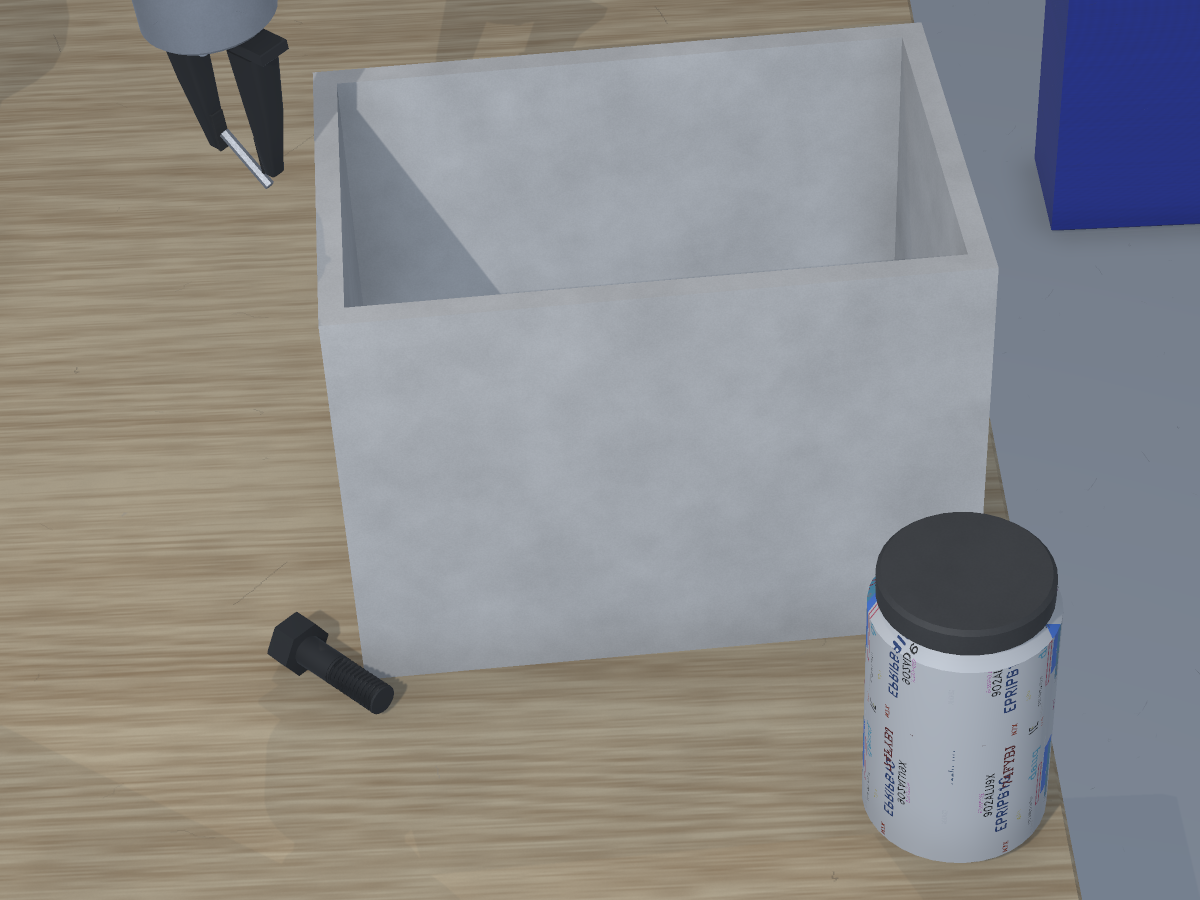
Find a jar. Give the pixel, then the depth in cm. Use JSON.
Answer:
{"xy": [960, 686], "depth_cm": 122.8}

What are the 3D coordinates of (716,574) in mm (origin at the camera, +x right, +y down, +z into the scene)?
(56, 59, 1386)

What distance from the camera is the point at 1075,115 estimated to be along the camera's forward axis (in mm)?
2912

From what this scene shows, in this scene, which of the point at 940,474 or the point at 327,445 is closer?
the point at 940,474

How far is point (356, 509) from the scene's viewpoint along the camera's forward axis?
1.339 metres

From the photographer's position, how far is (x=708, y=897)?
1.300m

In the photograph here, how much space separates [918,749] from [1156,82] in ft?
5.743

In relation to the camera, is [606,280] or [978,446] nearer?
[978,446]

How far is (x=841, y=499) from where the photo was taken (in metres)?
1.362

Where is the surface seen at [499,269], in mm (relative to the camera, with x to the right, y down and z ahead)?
(-52, -93, 1492)

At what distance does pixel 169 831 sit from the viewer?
134.3 centimetres

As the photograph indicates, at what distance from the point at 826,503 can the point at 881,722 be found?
13.2cm

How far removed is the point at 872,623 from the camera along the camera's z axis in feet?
4.090

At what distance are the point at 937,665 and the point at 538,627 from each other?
0.804 ft

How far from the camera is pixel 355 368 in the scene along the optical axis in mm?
1285

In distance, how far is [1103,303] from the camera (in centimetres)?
291.7

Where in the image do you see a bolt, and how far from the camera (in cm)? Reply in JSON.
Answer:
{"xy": [326, 663], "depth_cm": 139.5}

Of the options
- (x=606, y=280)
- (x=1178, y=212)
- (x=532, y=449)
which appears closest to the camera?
(x=532, y=449)

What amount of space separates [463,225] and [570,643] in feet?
0.735
